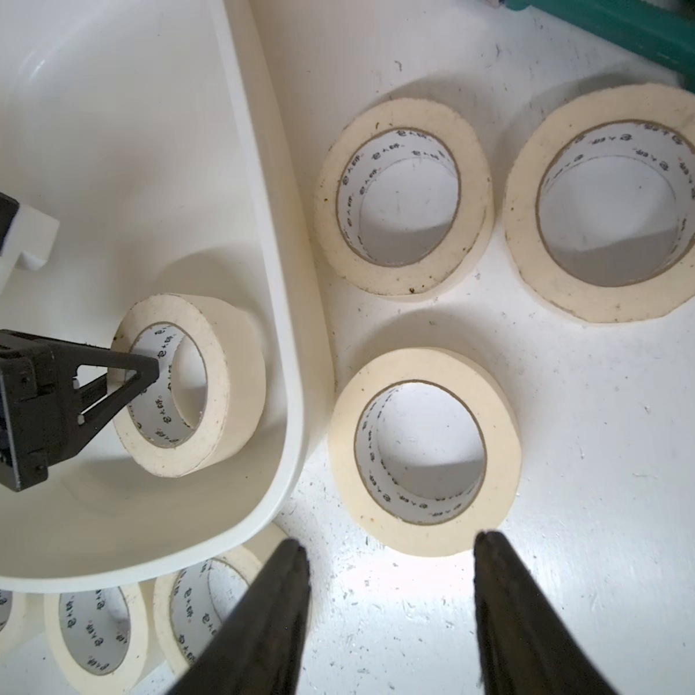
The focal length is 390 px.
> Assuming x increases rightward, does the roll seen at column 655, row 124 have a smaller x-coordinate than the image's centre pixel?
no
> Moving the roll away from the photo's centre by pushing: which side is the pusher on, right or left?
left
